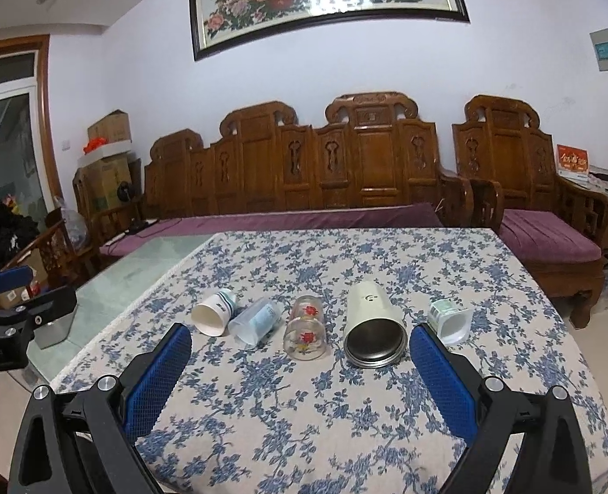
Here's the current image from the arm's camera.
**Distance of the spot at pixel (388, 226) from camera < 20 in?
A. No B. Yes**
A.

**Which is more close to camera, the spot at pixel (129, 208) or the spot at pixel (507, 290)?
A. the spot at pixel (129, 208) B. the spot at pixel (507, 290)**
B.

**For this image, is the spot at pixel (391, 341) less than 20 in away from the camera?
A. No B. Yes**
B.

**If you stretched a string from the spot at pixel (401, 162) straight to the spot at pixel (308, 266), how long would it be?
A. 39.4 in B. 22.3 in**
A.

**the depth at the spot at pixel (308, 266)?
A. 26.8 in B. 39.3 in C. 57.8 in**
A.

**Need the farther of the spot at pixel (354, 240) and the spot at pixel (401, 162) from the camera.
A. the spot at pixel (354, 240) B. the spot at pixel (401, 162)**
B.

